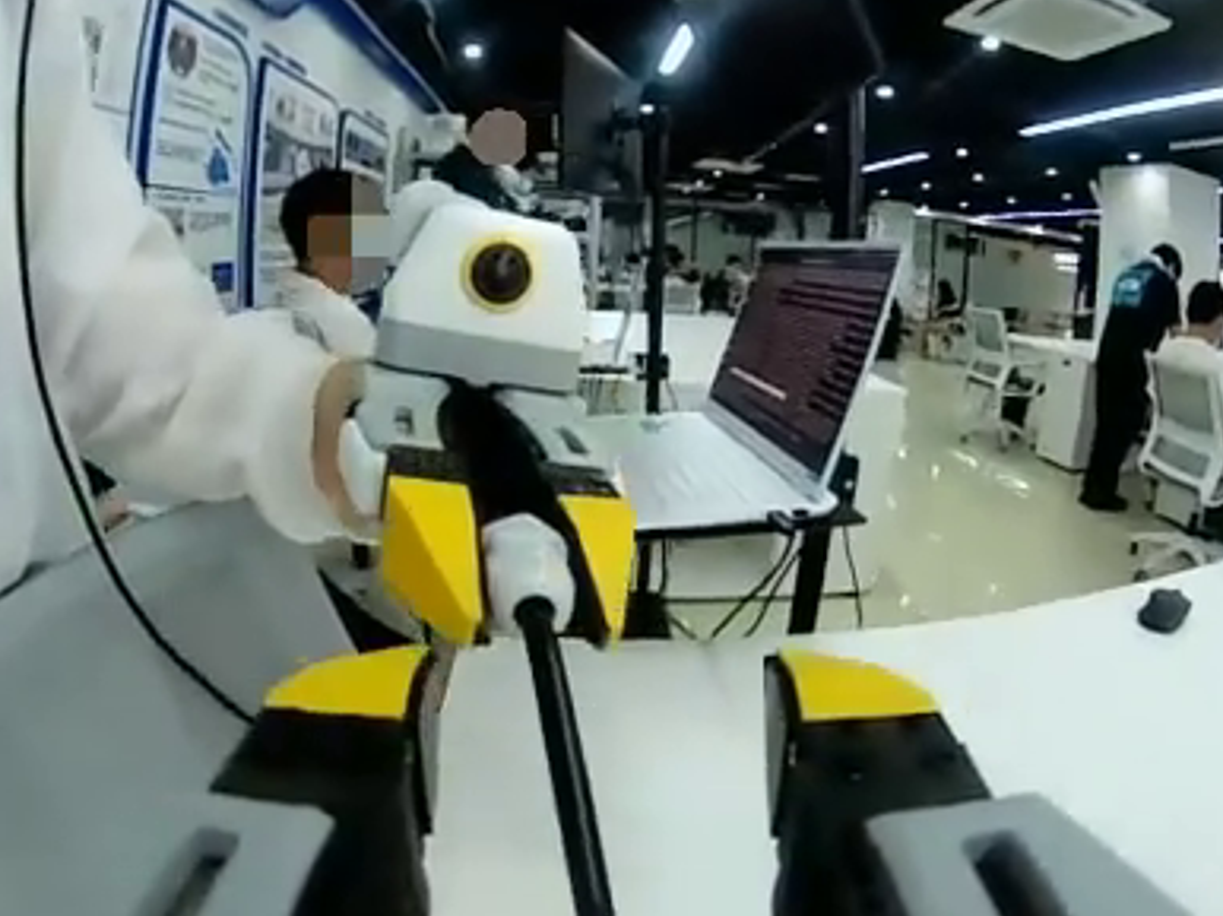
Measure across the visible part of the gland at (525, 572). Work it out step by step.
Physical span ≈ 1.8 cm
Opposite edges: (486, 574), (569, 570)
Span in the image = √((569 - 486)² + (574 - 570)²) = 83 px
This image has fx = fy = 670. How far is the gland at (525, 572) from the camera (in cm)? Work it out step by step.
Distance from the camera = focal length × physical span / span in the image = 670 × 1.8 / 83 = 14.5 cm
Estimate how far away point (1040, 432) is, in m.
3.747
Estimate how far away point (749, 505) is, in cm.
58.5
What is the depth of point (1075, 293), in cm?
519.0
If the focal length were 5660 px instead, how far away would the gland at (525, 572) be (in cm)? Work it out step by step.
Distance from the camera = focal length × physical span / span in the image = 5660 × 1.8 / 83 = 122.7 cm
